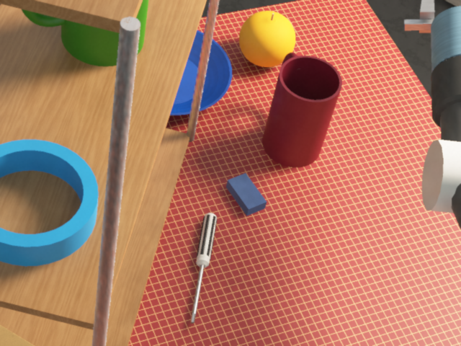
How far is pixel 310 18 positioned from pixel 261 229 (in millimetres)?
355

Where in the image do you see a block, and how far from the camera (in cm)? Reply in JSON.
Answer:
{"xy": [245, 194], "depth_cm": 118.1}

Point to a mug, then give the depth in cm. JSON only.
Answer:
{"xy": [297, 115], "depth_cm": 116.5}

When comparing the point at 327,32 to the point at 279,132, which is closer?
the point at 279,132

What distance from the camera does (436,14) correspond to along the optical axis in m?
2.423

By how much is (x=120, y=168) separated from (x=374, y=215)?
25.71 inches

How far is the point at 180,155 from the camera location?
3.963 feet

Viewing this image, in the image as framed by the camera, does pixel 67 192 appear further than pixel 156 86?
No

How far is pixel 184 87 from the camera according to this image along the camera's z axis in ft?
4.199

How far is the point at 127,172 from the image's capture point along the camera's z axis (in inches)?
32.25

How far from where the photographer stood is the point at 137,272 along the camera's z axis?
1.101m

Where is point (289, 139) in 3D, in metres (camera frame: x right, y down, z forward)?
(0.067, -0.038, 1.196)

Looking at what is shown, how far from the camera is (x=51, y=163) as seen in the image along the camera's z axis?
79.8 cm

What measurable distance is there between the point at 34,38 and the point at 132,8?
0.392 metres

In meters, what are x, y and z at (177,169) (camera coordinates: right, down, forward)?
(-0.059, -0.004, 1.195)

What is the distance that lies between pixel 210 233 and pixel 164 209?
2.32 inches

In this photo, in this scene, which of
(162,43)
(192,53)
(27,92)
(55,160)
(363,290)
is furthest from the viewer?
(192,53)

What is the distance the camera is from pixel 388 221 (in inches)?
47.32

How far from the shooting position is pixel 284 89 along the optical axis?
1154 millimetres
